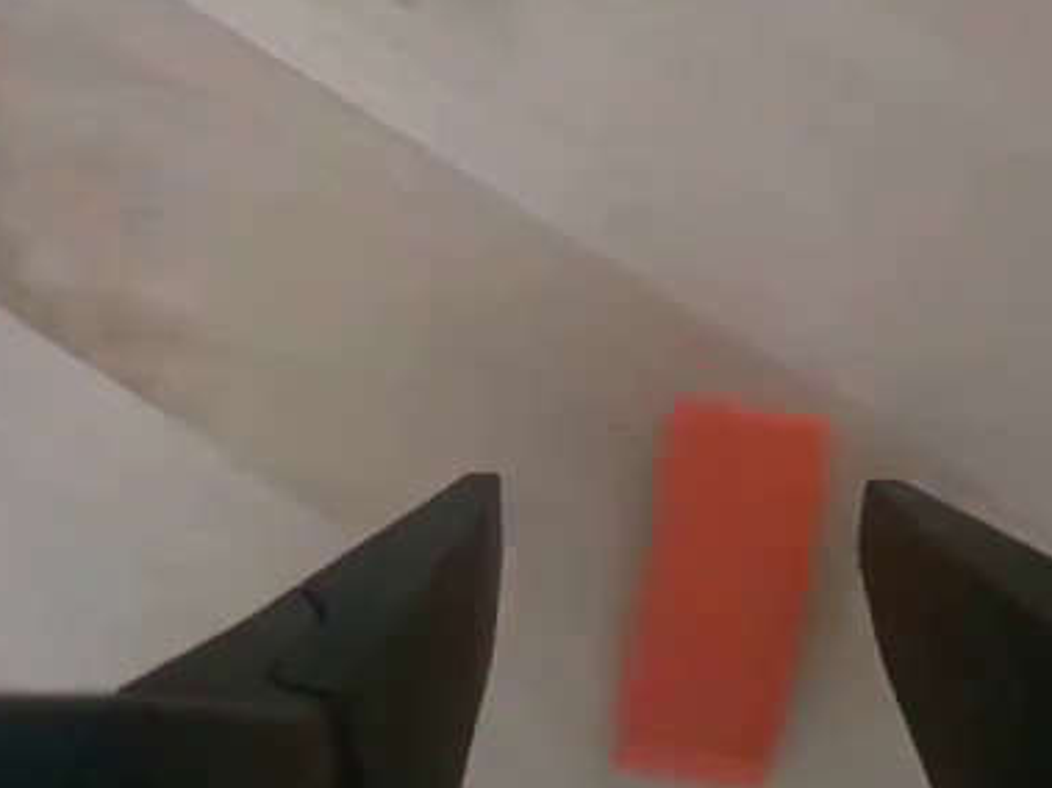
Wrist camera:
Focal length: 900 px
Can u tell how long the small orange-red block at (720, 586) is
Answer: 2 inches
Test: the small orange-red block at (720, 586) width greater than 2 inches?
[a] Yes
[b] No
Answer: [b] No
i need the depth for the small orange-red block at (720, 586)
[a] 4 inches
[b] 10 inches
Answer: [a] 4 inches
